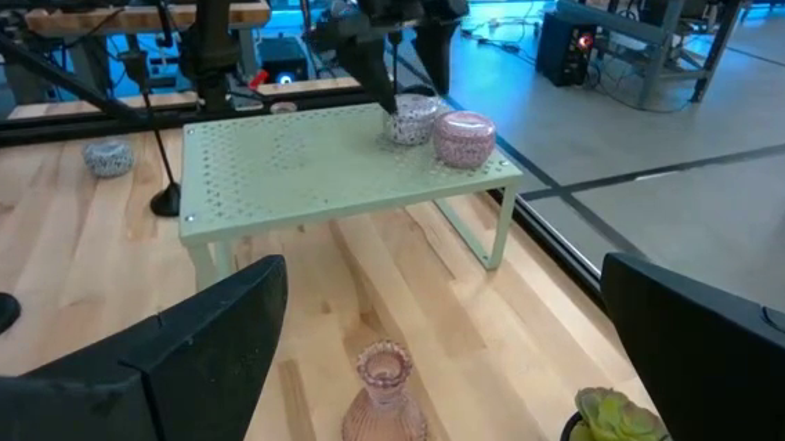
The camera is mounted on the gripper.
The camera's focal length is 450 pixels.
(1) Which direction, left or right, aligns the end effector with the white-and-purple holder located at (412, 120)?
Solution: Left
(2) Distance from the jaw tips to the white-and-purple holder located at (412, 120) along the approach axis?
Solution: About 36.9 cm
